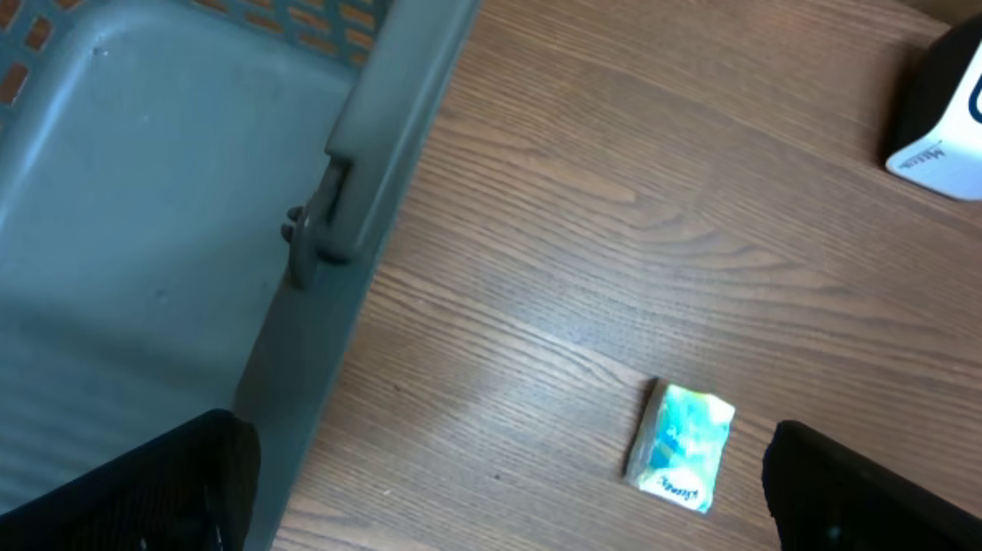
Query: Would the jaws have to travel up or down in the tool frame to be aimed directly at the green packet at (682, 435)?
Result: down
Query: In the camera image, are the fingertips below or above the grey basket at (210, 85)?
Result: below
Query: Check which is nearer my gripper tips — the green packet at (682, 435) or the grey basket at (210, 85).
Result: green packet
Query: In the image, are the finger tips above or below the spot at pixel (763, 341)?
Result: below
